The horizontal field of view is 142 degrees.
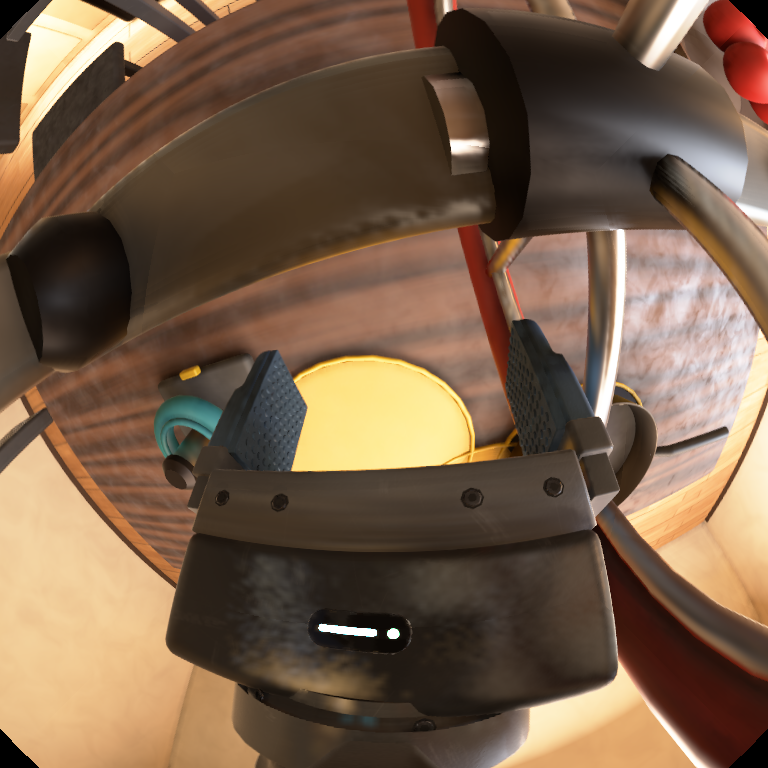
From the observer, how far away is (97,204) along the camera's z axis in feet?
0.176

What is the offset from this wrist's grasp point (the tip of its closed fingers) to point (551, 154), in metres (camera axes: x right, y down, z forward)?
(0.021, -0.030, -0.096)

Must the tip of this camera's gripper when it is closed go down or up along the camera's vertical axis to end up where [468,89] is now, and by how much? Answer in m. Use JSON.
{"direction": "up", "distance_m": 0.051}

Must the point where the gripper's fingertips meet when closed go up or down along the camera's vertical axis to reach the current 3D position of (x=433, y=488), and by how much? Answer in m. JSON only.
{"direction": "down", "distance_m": 0.029}

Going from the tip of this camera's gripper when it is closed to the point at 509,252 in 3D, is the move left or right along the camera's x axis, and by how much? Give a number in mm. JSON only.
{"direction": "right", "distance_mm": 57}

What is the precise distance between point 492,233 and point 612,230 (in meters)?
0.034

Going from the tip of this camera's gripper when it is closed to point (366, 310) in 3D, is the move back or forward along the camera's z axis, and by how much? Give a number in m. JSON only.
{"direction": "forward", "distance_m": 0.175}

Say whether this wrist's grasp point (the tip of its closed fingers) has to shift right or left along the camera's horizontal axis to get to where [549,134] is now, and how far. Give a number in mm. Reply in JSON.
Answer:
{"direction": "right", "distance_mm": 20}

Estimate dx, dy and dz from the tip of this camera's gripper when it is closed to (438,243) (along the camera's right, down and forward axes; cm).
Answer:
(4.7, -12.7, 14.2)

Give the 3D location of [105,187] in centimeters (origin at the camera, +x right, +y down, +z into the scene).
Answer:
(-35.2, -24.8, 22.1)

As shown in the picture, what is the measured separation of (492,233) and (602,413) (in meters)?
0.071

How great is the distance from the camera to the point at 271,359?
4.77 inches

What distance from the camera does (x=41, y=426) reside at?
455mm

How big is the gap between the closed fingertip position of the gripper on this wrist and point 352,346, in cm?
20.0

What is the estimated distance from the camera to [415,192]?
0.057m

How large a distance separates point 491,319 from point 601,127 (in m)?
0.160

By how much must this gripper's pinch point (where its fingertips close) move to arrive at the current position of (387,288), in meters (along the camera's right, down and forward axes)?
(-0.002, -0.087, 0.164)

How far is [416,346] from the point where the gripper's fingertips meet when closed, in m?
0.197

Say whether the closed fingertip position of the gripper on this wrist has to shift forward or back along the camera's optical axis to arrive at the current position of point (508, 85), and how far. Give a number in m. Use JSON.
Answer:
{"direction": "back", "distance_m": 0.101}

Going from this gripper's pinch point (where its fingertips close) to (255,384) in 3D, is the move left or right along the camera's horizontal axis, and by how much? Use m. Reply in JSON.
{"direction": "left", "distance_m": 0.054}
